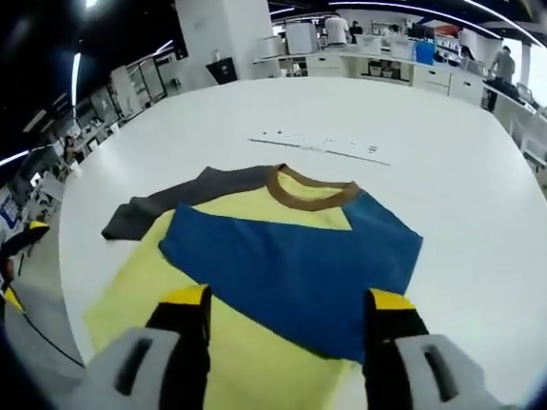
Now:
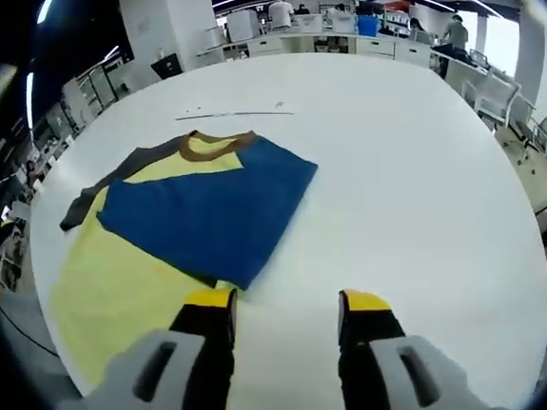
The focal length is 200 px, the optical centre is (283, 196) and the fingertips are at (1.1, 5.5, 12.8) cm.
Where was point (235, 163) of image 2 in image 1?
[342, 222]
